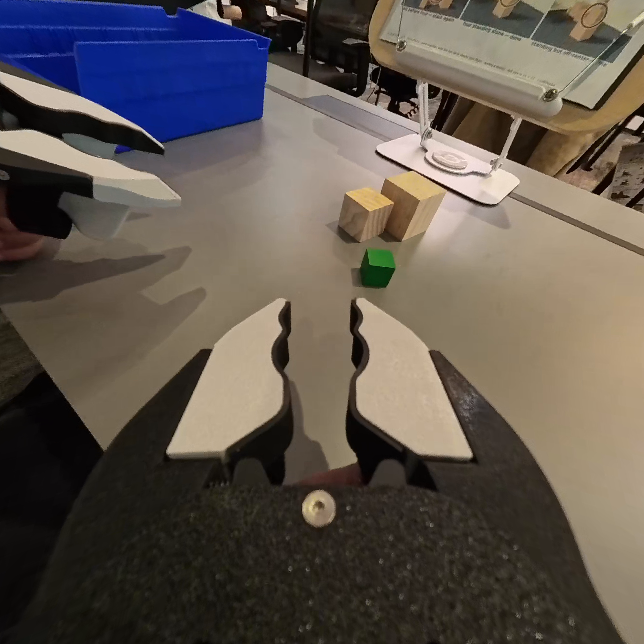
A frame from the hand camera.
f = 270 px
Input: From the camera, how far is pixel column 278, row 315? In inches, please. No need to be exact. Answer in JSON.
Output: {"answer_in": 4}
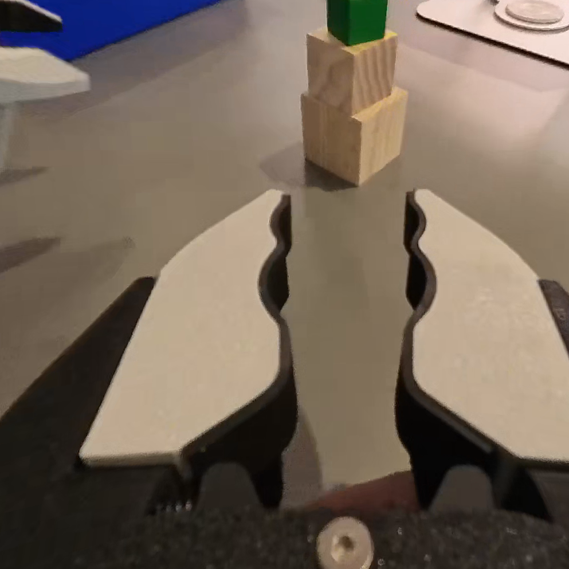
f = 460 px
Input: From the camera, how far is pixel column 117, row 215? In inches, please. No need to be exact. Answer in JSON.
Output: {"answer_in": 12}
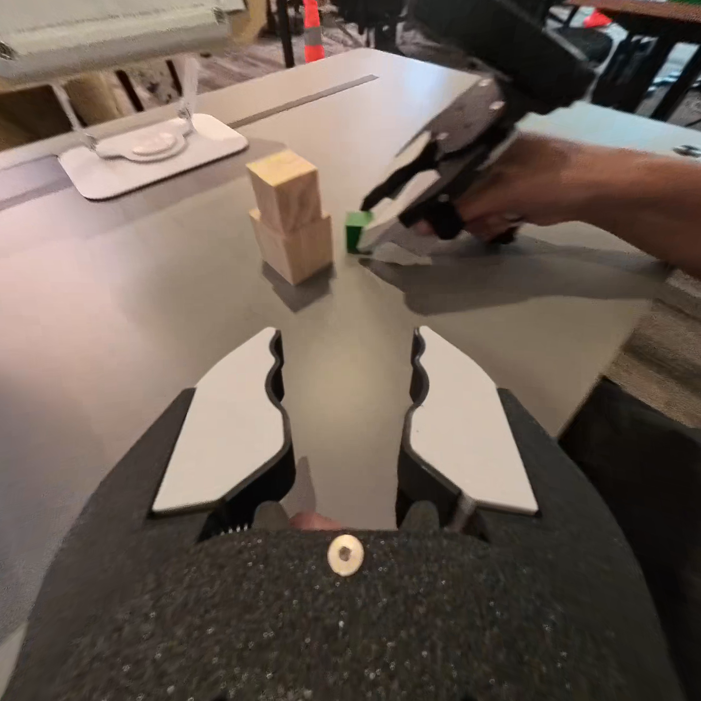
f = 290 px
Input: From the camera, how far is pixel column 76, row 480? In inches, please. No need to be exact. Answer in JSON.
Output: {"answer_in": 7}
